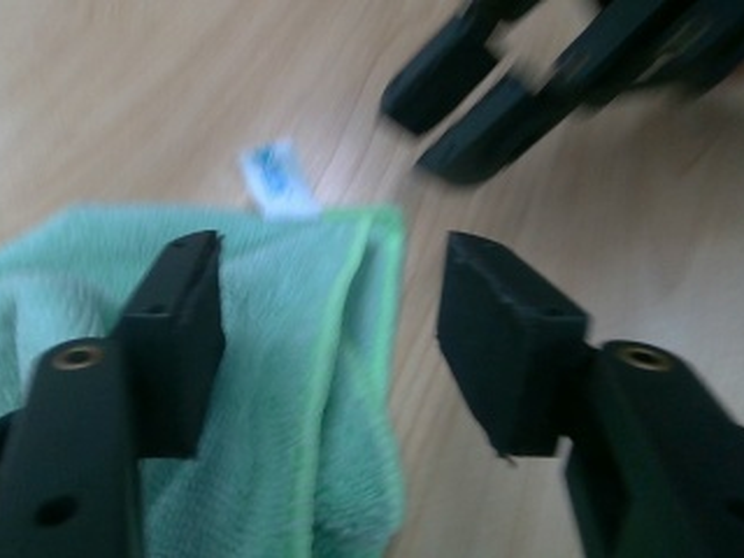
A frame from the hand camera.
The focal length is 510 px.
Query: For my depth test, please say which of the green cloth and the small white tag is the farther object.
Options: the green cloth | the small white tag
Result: the small white tag
